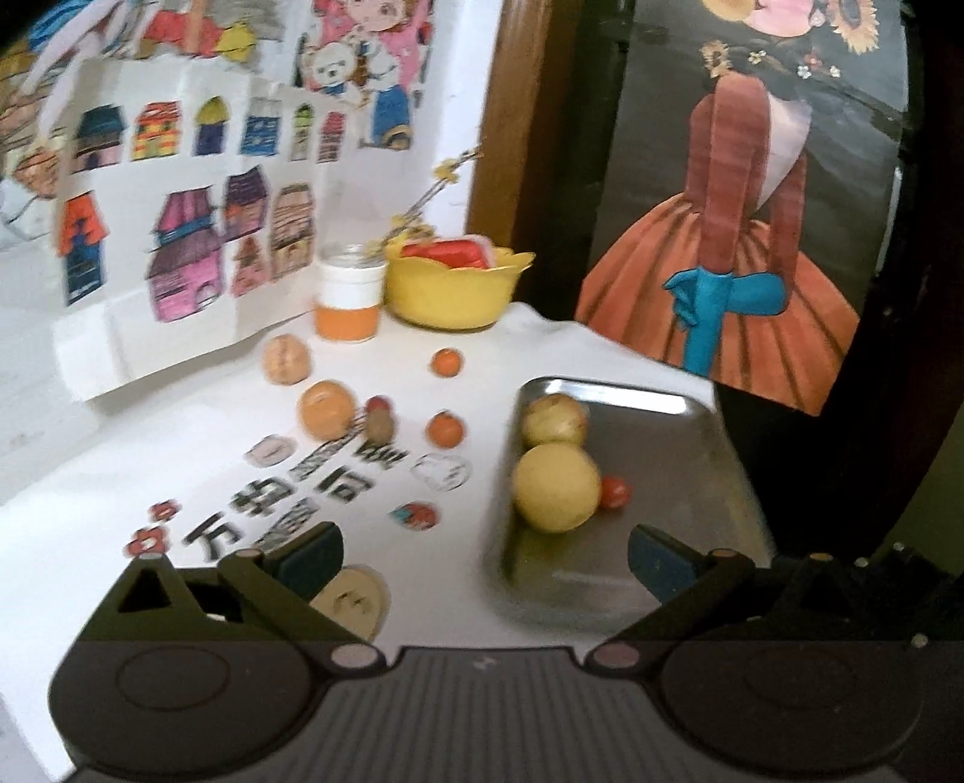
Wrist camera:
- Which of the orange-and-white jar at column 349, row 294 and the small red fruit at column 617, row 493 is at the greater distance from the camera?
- The orange-and-white jar
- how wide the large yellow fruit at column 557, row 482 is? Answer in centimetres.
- 5.5 centimetres
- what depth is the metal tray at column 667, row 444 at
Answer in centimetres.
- 39.6 centimetres
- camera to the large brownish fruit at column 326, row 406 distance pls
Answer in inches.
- 12.5 inches
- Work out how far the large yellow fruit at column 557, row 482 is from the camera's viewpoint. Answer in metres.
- 0.268 metres
